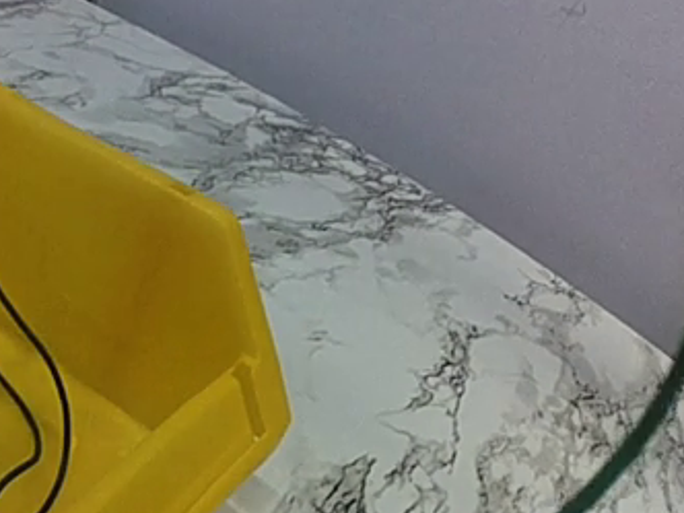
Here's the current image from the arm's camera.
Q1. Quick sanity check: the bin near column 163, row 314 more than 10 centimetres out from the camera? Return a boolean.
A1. true

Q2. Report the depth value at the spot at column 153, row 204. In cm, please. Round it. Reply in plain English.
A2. From where the picture was taken, the spot at column 153, row 204 is about 18 centimetres away.

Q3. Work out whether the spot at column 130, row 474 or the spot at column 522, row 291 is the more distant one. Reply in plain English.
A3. Between the spot at column 130, row 474 and the spot at column 522, row 291, the more distant from the lens is the spot at column 522, row 291.

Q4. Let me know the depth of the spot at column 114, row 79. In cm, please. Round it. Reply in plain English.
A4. The spot at column 114, row 79 sits 46 centimetres from the camera.

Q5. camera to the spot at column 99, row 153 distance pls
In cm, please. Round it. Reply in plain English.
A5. The photo places the spot at column 99, row 153 at a depth of 18 centimetres.

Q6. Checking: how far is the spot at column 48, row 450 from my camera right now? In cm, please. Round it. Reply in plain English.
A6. The depth of the spot at column 48, row 450 is 18 centimetres.

